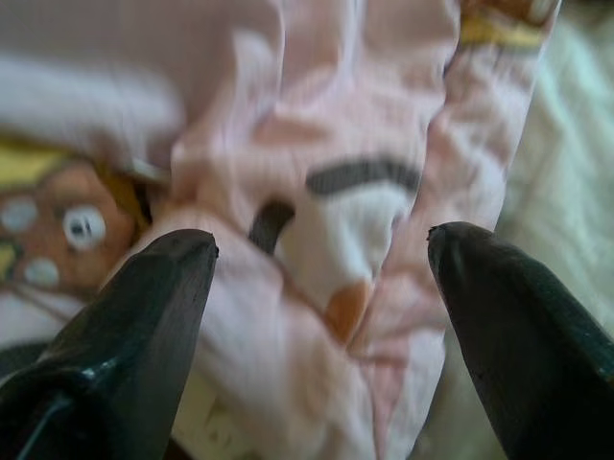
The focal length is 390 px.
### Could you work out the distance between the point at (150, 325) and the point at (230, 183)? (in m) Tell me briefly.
The 3D distance between the point at (150, 325) and the point at (230, 183) comes to 0.070 m.

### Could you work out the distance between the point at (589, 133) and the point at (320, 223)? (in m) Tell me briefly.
The 3D distance between the point at (589, 133) and the point at (320, 223) comes to 0.161 m.

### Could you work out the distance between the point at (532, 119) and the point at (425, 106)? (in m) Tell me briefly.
The 3D distance between the point at (532, 119) and the point at (425, 106) comes to 0.065 m.

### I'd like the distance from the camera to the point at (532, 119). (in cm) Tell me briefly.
In this image, the depth of the point at (532, 119) is roughly 18.6 cm.

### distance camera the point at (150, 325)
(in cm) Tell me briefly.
The point at (150, 325) lies at roughly 6.1 cm from the camera.

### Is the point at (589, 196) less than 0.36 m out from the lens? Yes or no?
Yes

